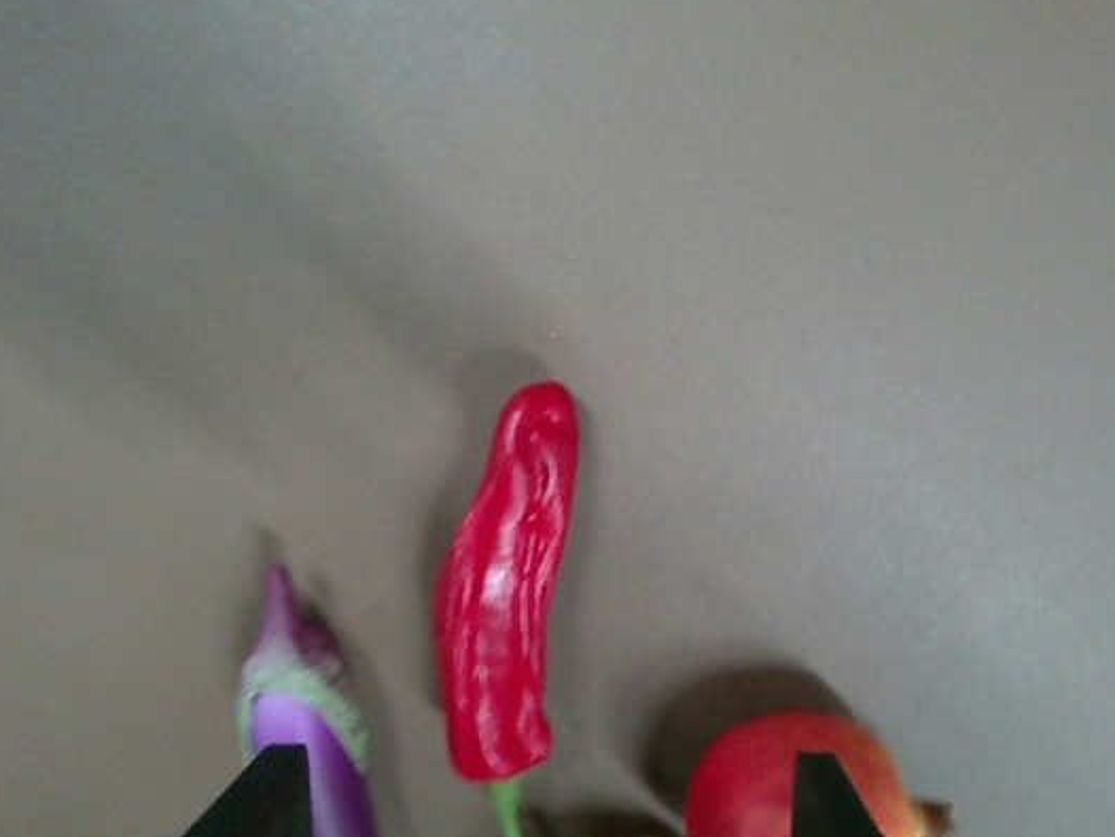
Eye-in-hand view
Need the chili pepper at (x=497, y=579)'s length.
0.125 m
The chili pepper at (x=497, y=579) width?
0.037 m
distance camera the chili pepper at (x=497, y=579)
0.256 m
